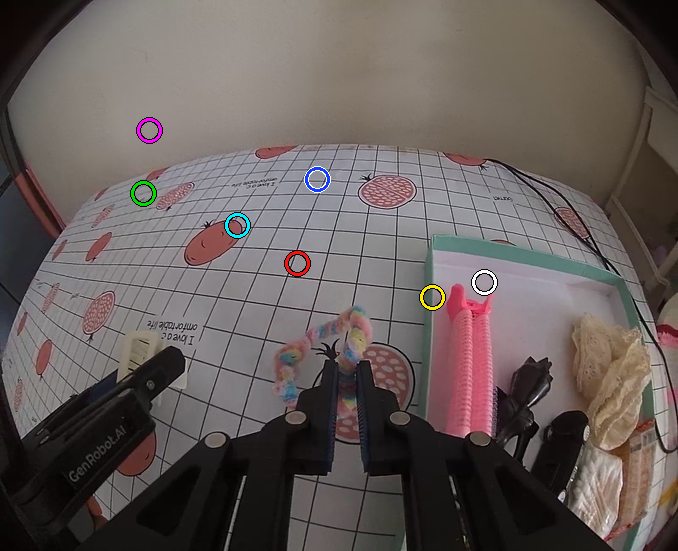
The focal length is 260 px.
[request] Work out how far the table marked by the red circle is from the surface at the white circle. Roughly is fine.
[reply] 0.16 meters
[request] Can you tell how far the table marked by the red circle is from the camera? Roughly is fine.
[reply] 0.22 meters
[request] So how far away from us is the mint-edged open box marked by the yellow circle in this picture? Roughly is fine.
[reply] 0.16 meters
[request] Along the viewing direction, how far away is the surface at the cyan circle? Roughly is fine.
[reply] 0.26 meters
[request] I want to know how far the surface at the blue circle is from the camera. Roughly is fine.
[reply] 0.29 meters
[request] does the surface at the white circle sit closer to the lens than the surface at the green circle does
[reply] yep
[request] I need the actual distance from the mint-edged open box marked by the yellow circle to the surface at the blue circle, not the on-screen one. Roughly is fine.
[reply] 0.22 meters
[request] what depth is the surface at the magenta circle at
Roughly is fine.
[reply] 0.37 meters
